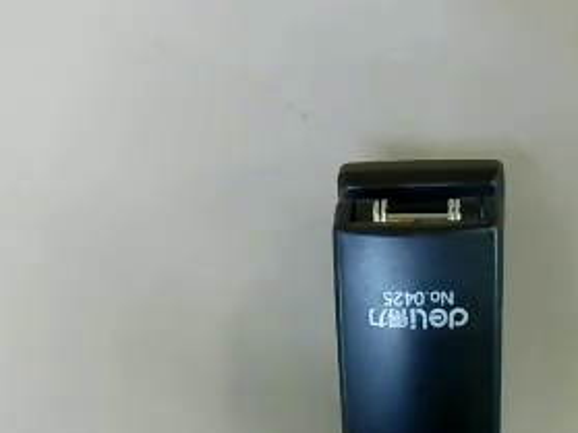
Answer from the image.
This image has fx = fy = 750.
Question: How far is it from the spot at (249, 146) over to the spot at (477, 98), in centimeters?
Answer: about 5.4 centimeters

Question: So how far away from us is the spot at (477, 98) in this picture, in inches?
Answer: about 6.3 inches

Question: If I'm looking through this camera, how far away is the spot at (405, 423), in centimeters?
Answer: about 11.7 centimeters

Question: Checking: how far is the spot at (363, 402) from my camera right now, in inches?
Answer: about 4.6 inches

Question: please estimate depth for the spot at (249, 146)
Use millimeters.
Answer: about 177 millimeters

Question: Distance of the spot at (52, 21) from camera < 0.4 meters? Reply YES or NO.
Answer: YES

